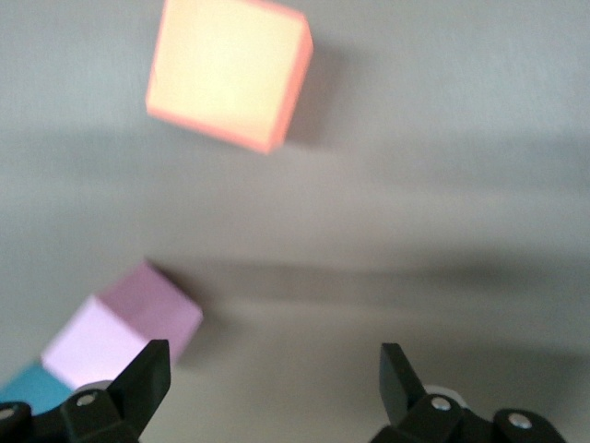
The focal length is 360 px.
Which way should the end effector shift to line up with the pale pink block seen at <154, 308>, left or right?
left
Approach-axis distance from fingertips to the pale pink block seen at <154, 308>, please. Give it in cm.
6.7 centimetres
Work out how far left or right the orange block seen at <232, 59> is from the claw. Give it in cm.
left by 1.9 centimetres
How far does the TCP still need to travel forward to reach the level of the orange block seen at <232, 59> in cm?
1.0 centimetres
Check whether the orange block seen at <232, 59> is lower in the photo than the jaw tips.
no
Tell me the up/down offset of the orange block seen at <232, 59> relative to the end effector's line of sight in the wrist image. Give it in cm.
up by 13.7 centimetres
